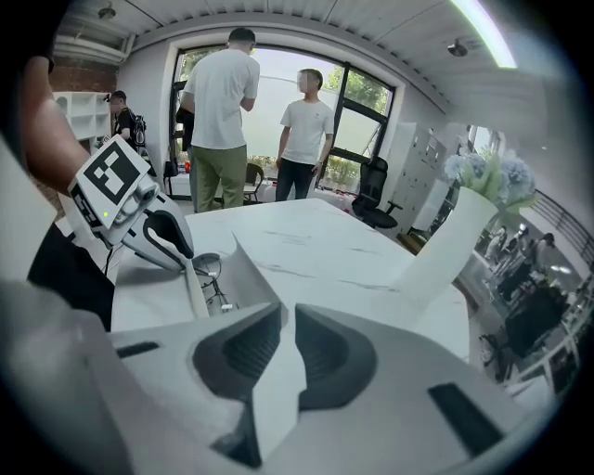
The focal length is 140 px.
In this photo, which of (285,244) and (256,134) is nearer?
(285,244)

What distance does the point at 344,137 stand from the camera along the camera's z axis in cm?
199.5

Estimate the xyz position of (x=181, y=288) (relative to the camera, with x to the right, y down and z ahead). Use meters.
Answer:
(-0.166, 0.082, 0.173)

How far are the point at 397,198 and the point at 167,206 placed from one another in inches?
101.78

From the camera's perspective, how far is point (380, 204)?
6.532 ft

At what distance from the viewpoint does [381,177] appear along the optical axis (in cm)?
168.7

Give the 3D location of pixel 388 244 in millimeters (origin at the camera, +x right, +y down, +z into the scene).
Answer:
(319, 29, 401)

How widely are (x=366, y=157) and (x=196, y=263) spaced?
2.892 metres

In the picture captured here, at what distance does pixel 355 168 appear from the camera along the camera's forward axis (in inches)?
91.99

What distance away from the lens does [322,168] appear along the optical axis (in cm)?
224.6

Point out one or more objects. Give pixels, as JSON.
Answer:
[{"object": "glasses", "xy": [210, 270]}, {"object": "windows", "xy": [270, 91]}]

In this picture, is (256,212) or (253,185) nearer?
(256,212)

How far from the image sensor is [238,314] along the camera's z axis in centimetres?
7.2

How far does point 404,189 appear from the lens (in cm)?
177.9

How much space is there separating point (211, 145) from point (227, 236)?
828 millimetres

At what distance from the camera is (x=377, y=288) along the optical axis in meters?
0.245

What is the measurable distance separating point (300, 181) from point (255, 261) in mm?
1351

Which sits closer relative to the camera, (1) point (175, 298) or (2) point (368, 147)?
(1) point (175, 298)
